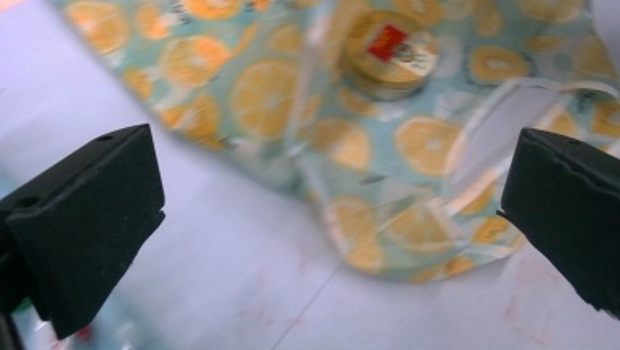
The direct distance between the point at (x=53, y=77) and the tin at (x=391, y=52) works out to 24 centimetres.
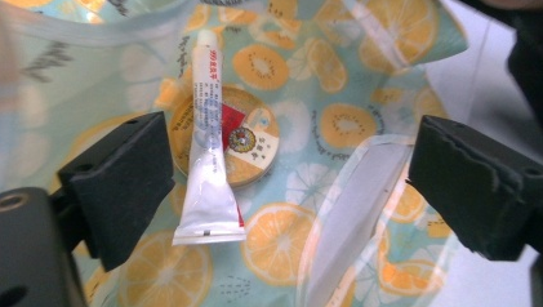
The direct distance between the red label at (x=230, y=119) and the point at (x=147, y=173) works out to 11 centimetres.
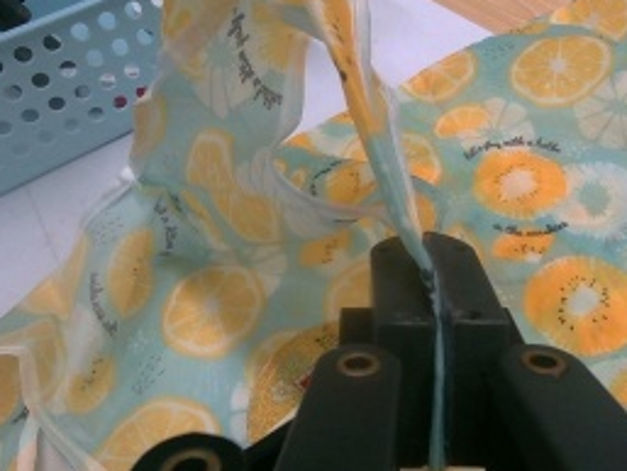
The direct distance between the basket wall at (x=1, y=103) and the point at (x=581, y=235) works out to 30 centimetres.
